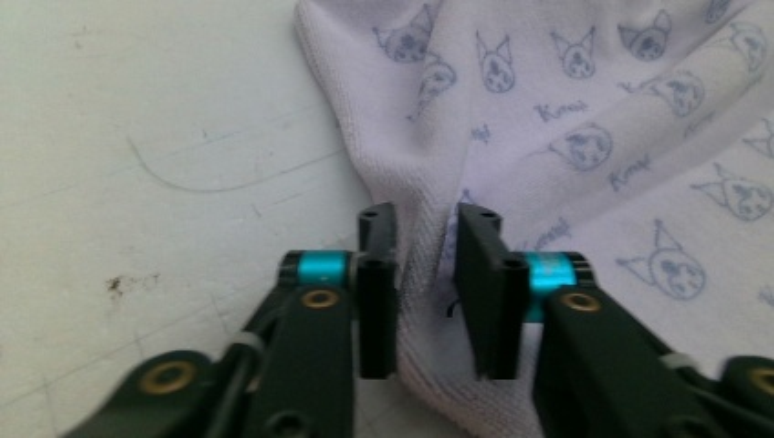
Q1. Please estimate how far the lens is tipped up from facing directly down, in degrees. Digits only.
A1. 35

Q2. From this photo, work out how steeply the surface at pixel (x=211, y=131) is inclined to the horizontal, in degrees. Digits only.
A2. 0

